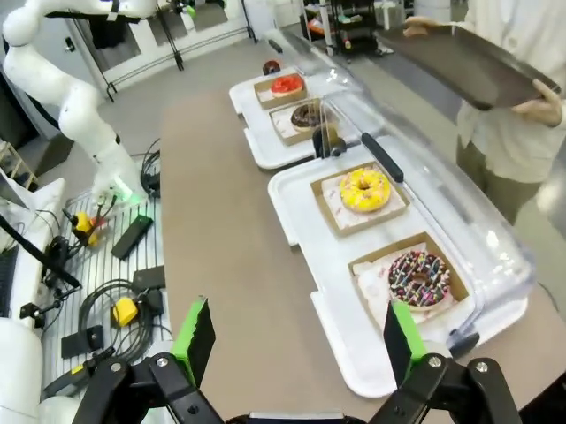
Which has more distance from the camera: the spot at pixel <230, 118> or the tabletop at <230, 255>? Reply in plain English.
=> The spot at pixel <230, 118> is further away.
In this picture, how far from the camera is the spot at pixel <53, 53>? Reply in plain English.
=> Depth: 112.8 inches.
7 inches: is the spot at pixel <323, 364> farther than that from the camera? True or false?
=> true
Compare the depth of the spot at pixel <527, 276> and the spot at pixel <316, 18>. Which is farther? Reply in plain English.
=> The spot at pixel <316, 18> is further.
Compute the depth of the spot at pixel <396, 232> in camera coordinates. Reply in plain English.
=> I'd say 20.6 inches.
How far does the camera sit from the spot at pixel <51, 195>? Reply in plain English.
=> The spot at pixel <51, 195> sits about 40.3 inches away.
